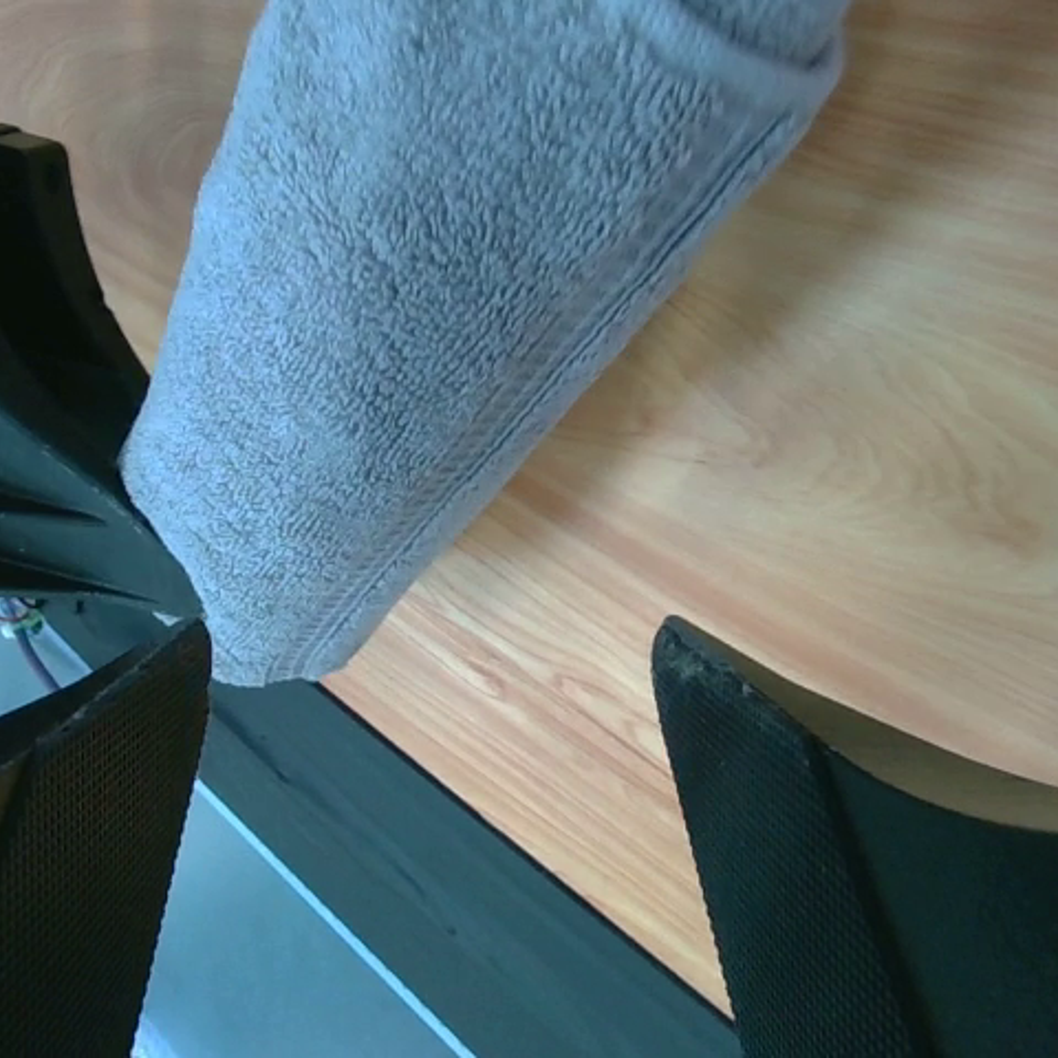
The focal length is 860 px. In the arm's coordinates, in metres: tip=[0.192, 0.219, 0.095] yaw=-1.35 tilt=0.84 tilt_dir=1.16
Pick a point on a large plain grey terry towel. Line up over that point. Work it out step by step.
Large plain grey terry towel: at (457, 192)
Where the gripper would land: (665, 507)
Error right in the image ~ 0.001 m
Error up in the image ~ 0.073 m
Image right, in the arm's axes = (cos(yaw), sin(yaw)) = (cos(-1.35), sin(-1.35)) = (0.219, -0.976)
Image up, in the arm's axes = (-sin(yaw), cos(yaw)) = (0.976, 0.219)
Move = error right * image right + error up * image up = 0.001 * (0.219, -0.976) + 0.073 * (0.976, 0.219) = (0.071, 0.015) m
New position = tip + move = (0.192, 0.219) + (0.071, 0.015) = (0.263, 0.234) m
Distance to move = sqrt(0.071**2 + 0.015**2) = 0.073 m
Lined up before moving (within 0.02 m)? 0.073 >= 0.02, so no
